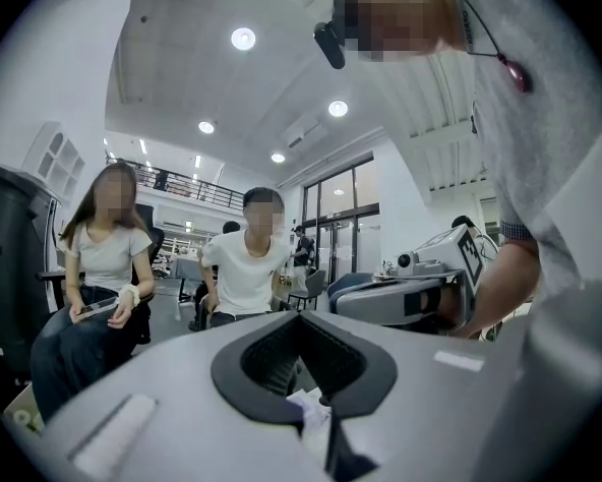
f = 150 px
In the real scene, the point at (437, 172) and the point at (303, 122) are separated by 4.08 meters, point to point.
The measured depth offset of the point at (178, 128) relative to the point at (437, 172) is 1.65 meters.
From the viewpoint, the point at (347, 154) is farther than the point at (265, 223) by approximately 4.19 meters.
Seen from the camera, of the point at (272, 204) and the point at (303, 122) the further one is the point at (303, 122).
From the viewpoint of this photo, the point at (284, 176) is 7.17 meters away.
